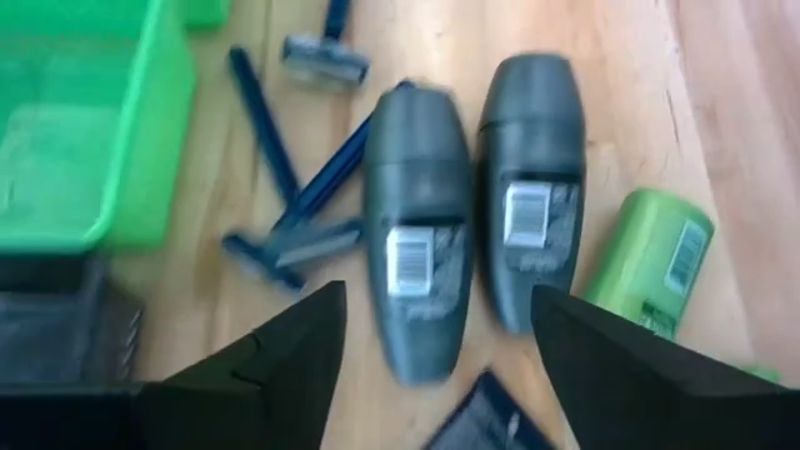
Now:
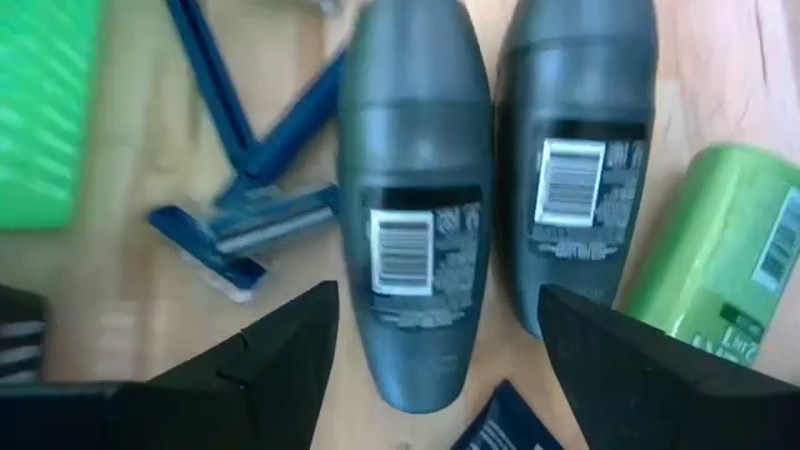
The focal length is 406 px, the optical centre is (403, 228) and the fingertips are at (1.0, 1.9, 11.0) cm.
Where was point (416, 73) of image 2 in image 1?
[419, 139]
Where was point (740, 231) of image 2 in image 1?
[654, 251]
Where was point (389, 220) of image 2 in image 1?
[401, 242]
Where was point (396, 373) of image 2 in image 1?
[405, 355]
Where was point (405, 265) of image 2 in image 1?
[412, 273]
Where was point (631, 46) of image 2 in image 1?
[567, 122]
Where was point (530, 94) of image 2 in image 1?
[499, 154]
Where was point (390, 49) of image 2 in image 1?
[401, 123]
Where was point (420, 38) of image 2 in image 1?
[421, 117]
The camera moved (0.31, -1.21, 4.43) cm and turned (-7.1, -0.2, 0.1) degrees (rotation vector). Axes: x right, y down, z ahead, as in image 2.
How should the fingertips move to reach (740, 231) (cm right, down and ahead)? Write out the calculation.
In image 1: (654, 251)
Lens distortion: small
With the camera's turn undone = (654, 251) rotated by (7.1, 0.2, -0.1) degrees = (656, 200)
Disparity in x = 656 − 740 = -84 px
Pixels from centre = 656 − 403 = 253 px
Depth = (focal length × move right − pixels from centre × move ahead) / disparity = (406 × 0.31 − 253 × 4.43) / (-84) = (125.86 − 1120.79) / (-84) = -994.93 / (-84) = 11.8 cm
Right of the camera = (x − centre x) × depth / focal length = (740 − 403) × 11.8 / 406 = 9.8 cm
Down from the camera = (y − centre y) × depth / focal length = (231 − 228) × 11.8 / 406 = 0.1 cm
Offset = (right, down, depth) − fingertips = (9.8, 0.1, 11.8) − (1.0, 1.9, 11.0) = (8.8, -1.8, 0.8) cm
Between the fingers? no
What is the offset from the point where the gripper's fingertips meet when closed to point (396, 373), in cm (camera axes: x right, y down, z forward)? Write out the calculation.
In image 1: (405, 355)
Lens distortion: small
With the camera's turn undone = (405, 355) rotated by (7.1, 0.2, -0.1) degrees = (407, 302)
Disparity in y = 302 − 373 = -71 px
Pixels from centre = 302 − 228 = 74 px
Depth = (focal length × move down − pixels from centre × move ahead) / disparity = (406 × (-1.21) − 74 × 4.43) / (-71) = (-491.26 − 327.82) / (-71) = -819.08 / (-71) = 11.5 cm
Right of the camera = (x − centre x) × depth / focal length = (396 − 403) × 11.5 / 406 = -0.2 cm
Down from the camera = (y − centre y) × depth / focal length = (373 − 228) × 11.5 / 406 = 4.1 cm
Offset = (right, down, depth) − fingertips = (-0.2, 4.1, 11.5) − (1.0, 1.9, 11.0) = (-1.2, 2.2, 0.5) cm
Between the fingers? no
